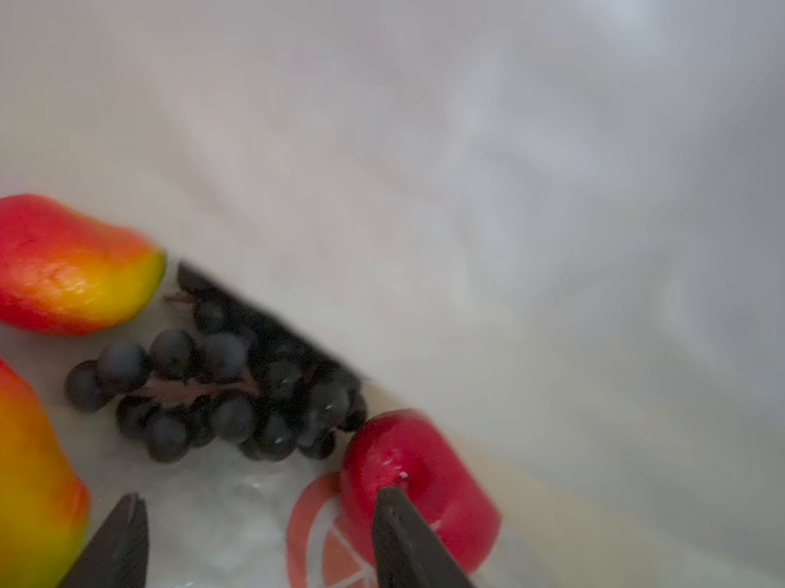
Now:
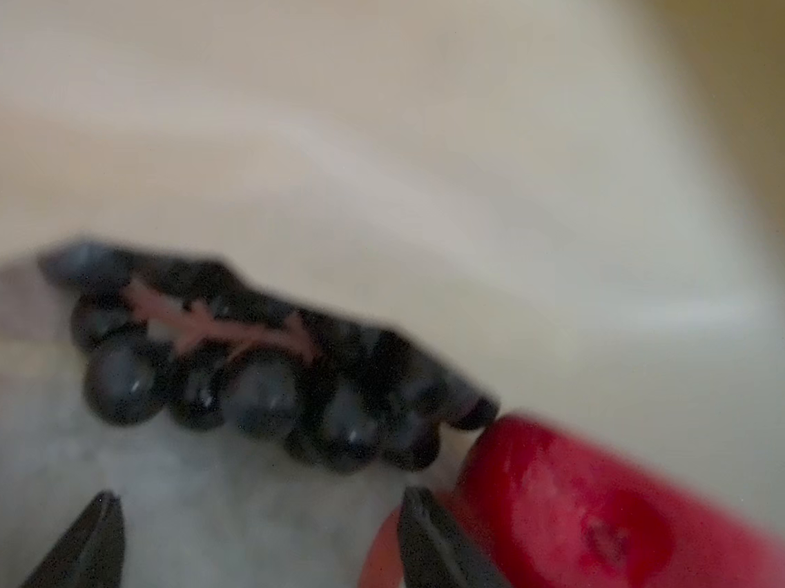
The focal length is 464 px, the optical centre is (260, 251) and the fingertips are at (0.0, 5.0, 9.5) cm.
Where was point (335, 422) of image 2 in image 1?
[270, 433]
